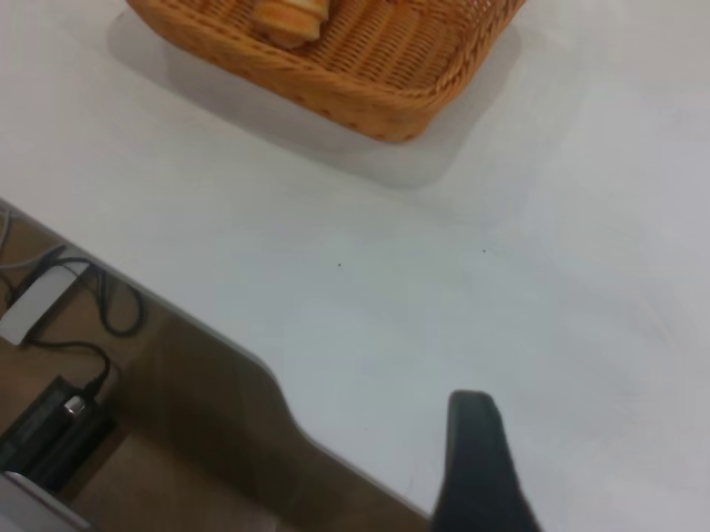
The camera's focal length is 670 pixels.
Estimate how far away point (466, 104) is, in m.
0.522
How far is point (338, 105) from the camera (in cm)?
45.8
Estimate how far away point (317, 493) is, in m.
1.145
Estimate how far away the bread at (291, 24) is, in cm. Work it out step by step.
Actual size ~ 4.9 cm
Opposite edges: (255, 24), (321, 24)
Size in pixels = 321 - 255 = 66 px
Depth = focal length * actual size / size in pixels = 670 * 4.9 / 66 = 49.7 cm
